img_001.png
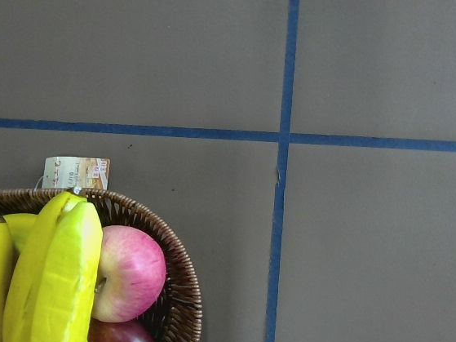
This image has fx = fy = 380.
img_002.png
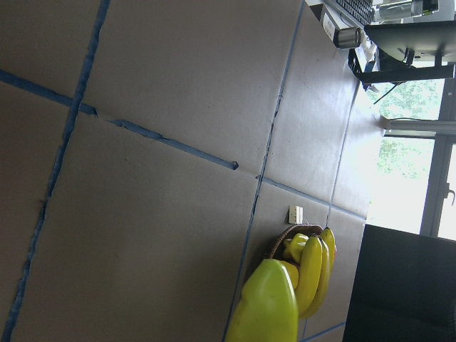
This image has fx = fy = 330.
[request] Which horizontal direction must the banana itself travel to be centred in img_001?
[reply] right
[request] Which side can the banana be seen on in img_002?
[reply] right
